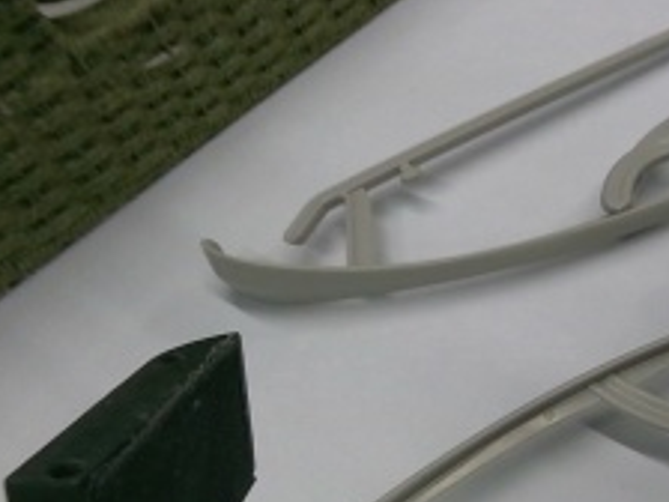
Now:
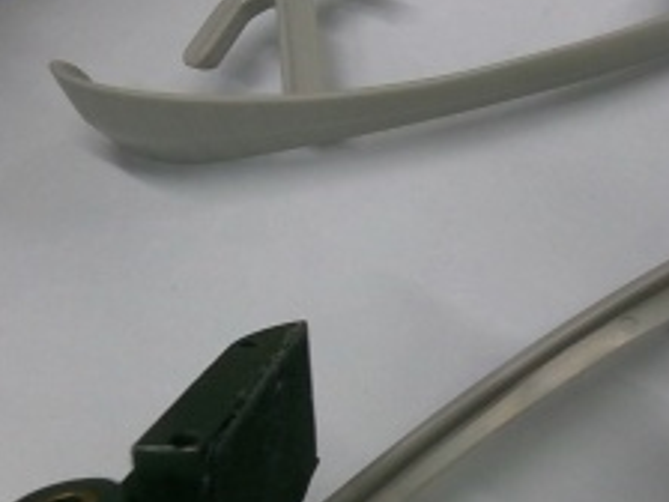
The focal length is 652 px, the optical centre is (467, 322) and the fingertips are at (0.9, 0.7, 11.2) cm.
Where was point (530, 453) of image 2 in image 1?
[489, 496]
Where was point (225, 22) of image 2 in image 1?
[311, 215]
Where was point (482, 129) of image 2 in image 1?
[474, 290]
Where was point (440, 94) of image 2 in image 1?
[447, 267]
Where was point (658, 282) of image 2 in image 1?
[567, 390]
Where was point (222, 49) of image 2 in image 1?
[308, 232]
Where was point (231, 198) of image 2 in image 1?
[307, 330]
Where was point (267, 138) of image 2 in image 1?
[333, 292]
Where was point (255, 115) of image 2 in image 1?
[328, 278]
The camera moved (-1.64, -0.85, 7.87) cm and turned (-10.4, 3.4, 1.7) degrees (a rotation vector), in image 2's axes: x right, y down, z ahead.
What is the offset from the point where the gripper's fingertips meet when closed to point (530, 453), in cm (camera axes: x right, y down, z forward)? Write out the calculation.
Match in image 1: (489, 496)
Lens distortion: small
Without the rotation = (489, 496) rotated by (10.4, -3.4, -1.7) degrees = (453, 374)
Disparity in y = 374 - 453 = -79 px
Pixels from centre = 374 - 322 = 52 px
Depth = (focal length × move down - pixels from centre × move ahead) / disparity = (652 × (-0.85) - 52 × 7.87) / (-79) = (-554.2 - 409.24) / (-79) = -963.44 / (-79) = 12.2 cm
Right of the camera = (x - centre x) × depth / focal length = (530 - 467) × 12.2 / 652 = 1.2 cm
Down from the camera = (y - centre y) × depth / focal length = (453 - 322) × 12.2 / 652 = 2.5 cm
From the fingertips = (right, down, depth) - fingertips = (1.2, 2.5, 12.2) - (0.9, 0.7, 11.2) = (0.3, 1.8, 1.0) cm
Would closing now pinch that exact spot? no
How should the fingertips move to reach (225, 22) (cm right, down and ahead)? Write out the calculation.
Match in image 1: (311, 215)
Lens distortion: small
Without the rotation = (311, 215) rotated by (10.4, -3.4, -1.7) degrees = (256, 91)
Disparity in y = 91 - 22 = 69 px
Pixels from centre = 91 - 322 = -231 px
Depth = (focal length × move down - pixels from centre × move ahead) / disparity = (652 × (-0.85) - (-231) × 7.87) / 69 = (-554.2 - (-1817.97)) / 69 = 1263.77 / 69 = 18.3 cm
Right of the camera = (x - centre x) × depth / focal length = (225 - 467) × 18.3 / 652 = -6.8 cm
Down from the camera = (y - centre y) × depth / focal length = (22 - 322) × 18.3 / 652 = -8.4 cm
From the fingertips = (right, down, depth) - fingertips = (-6.8, -8.4, 18.3) - (0.9, 0.7, 11.2) = (-7.7, -9.1, 7.1) cm
Would closing now pinch that exact spot? no
